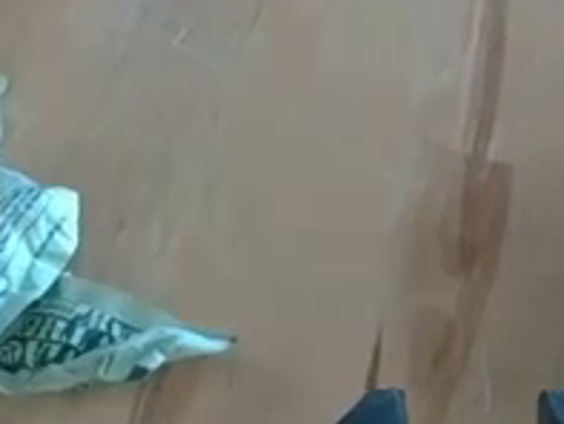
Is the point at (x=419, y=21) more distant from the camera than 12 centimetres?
yes
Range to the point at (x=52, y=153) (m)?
0.212 metres or so.
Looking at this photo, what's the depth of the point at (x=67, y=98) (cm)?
Around 22.0 centimetres.
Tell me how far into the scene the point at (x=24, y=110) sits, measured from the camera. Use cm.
It's 21.7 centimetres away.
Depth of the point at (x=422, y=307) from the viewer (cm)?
The depth is 19.8 centimetres.
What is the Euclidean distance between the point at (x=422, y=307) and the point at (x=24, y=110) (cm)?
Best guess: 9.8 centimetres.
